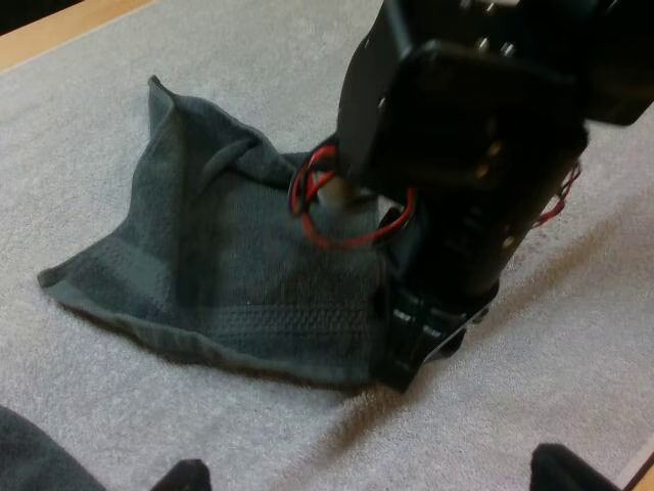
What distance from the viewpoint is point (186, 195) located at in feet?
1.573

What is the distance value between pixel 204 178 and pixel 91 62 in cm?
16.5

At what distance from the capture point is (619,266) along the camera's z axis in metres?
0.459

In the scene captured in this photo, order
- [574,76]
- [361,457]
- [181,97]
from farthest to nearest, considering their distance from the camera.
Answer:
[181,97]
[361,457]
[574,76]

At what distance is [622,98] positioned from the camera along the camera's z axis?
0.754 feet

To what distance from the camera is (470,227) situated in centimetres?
28.1

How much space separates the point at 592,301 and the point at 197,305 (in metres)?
0.279

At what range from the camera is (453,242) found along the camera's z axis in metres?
0.291

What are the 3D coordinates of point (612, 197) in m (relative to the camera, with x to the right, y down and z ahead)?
(0.213, -0.046, 0.488)

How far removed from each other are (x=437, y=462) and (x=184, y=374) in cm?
17.3

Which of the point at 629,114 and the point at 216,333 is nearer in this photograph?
the point at 629,114

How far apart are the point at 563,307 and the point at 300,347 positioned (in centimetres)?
18.7

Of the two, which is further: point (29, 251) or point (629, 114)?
point (29, 251)

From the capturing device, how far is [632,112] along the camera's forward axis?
0.236 meters

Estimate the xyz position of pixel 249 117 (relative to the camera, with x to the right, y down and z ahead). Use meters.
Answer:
(-0.075, -0.117, 0.522)

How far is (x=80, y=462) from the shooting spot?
38.1 cm

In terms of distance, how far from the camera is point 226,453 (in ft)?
1.276

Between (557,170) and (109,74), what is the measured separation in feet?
1.389

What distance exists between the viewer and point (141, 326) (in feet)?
1.389

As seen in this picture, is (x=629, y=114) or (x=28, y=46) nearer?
(x=629, y=114)

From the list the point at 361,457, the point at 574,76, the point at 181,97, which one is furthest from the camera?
the point at 181,97

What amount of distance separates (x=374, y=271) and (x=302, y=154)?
0.120 m

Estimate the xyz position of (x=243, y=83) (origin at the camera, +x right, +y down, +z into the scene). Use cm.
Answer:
(-8.2, -15.0, 54.0)
